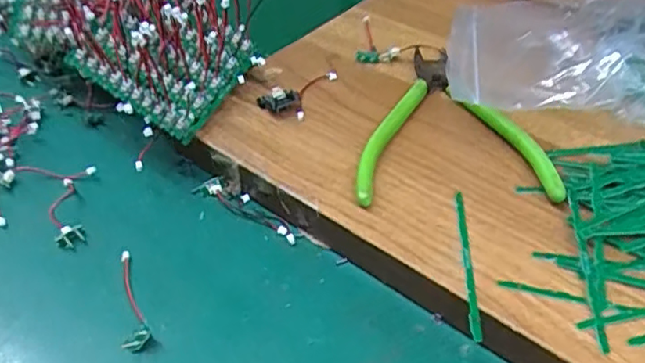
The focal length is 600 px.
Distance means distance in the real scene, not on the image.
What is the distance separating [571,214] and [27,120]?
357mm

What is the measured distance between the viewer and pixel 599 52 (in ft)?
1.052

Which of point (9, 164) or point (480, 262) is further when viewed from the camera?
point (9, 164)

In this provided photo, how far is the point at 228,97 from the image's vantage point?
0.386 metres

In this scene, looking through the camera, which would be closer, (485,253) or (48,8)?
(485,253)

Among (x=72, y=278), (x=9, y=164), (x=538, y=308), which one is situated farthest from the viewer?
(x=9, y=164)

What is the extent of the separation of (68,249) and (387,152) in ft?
0.619

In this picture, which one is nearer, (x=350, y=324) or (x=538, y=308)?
(x=538, y=308)

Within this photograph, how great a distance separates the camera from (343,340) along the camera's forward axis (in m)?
0.289

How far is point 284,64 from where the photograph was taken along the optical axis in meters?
0.418

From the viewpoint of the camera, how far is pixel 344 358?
28.2 centimetres

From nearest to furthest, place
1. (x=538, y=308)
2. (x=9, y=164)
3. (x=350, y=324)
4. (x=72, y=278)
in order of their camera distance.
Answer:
(x=538, y=308)
(x=350, y=324)
(x=72, y=278)
(x=9, y=164)

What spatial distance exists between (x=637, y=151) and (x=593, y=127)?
0.104 feet

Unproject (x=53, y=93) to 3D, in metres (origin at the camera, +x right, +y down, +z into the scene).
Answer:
(-0.204, -0.067, 0.453)

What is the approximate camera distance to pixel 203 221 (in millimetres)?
352

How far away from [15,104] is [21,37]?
2.19 inches

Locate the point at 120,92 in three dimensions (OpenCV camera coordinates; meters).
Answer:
(-0.119, -0.052, 0.351)

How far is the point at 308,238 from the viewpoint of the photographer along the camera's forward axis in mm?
332

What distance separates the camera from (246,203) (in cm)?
35.9

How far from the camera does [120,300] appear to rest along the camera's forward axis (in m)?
0.314

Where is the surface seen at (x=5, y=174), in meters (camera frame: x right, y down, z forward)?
(-0.202, -0.004, 0.383)

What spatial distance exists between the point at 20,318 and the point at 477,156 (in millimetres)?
260

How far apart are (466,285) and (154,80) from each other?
0.216m
